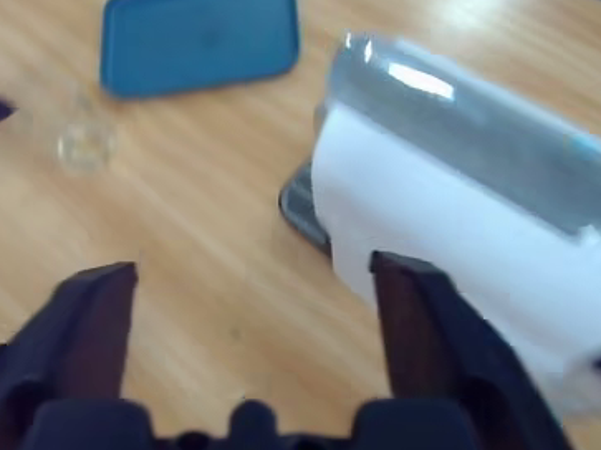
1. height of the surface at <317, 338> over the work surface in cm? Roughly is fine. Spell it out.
Zero centimetres
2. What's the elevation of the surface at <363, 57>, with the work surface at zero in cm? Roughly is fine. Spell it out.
Twenty-two centimetres
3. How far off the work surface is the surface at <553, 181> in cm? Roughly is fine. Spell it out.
Twenty-two centimetres
